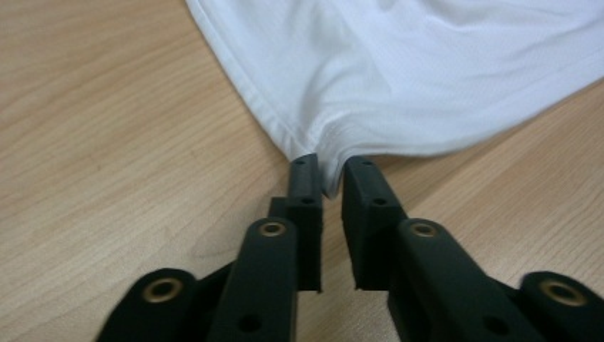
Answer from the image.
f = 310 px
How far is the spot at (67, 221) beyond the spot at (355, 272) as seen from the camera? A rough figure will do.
4 centimetres
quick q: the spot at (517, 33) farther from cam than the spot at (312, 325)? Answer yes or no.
yes
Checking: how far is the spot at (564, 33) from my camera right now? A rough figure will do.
20 centimetres
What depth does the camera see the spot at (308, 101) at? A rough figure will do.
16 centimetres
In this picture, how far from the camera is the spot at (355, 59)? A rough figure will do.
17 centimetres
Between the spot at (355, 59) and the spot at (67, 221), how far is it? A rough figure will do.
16 centimetres
